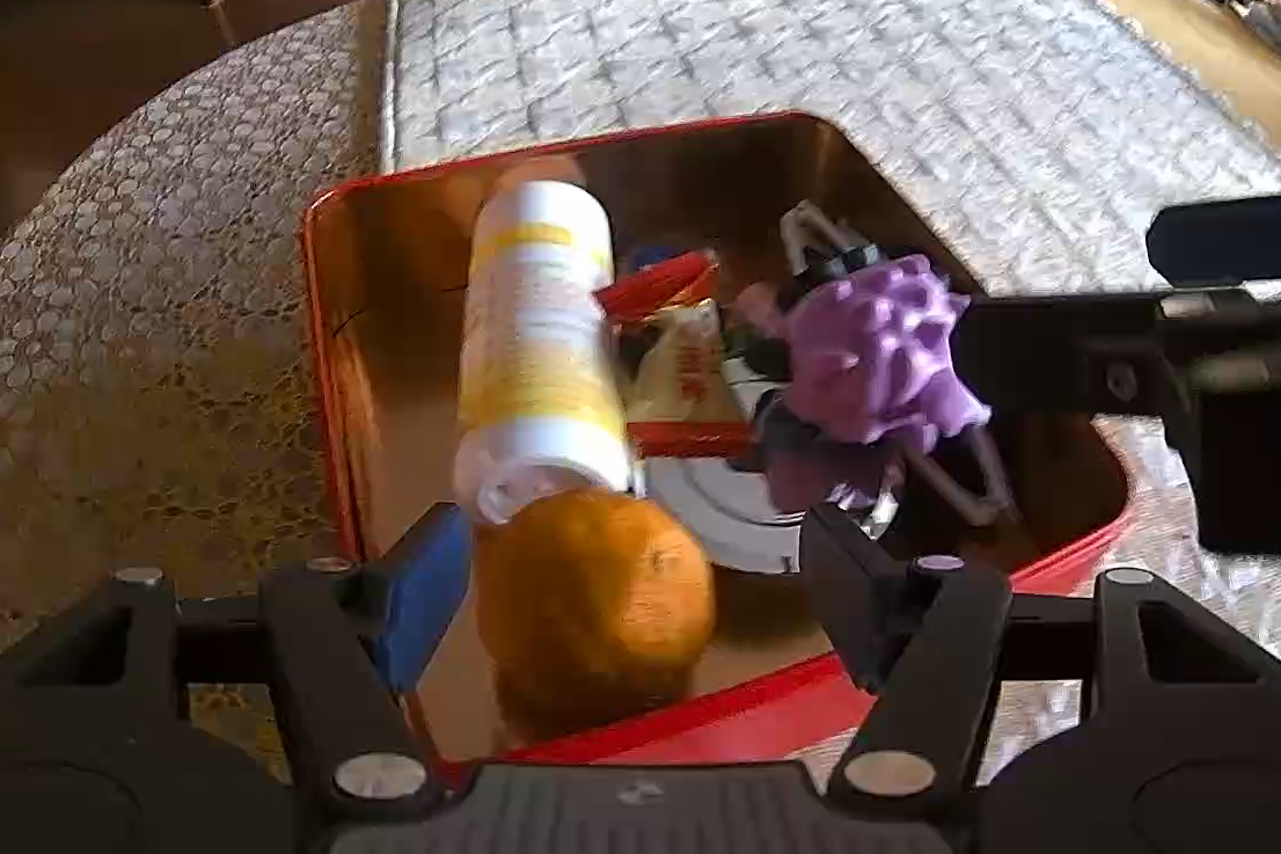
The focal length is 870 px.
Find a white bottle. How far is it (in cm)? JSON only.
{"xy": [539, 401], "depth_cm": 21.2}
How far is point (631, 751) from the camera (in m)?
0.144
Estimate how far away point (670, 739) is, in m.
0.148
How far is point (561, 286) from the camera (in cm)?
24.3
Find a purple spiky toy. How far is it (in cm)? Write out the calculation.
Position in the image: (873, 364)
Edge pixels: (861, 267), (894, 440)
Apparent size = √((894 − 861)² + (440 − 267)²) = 176 px
Physical size ≈ 4.2 cm
Depth = focal length × physical size / apparent size = 870 × 4.2 / 176 = 20.8 cm
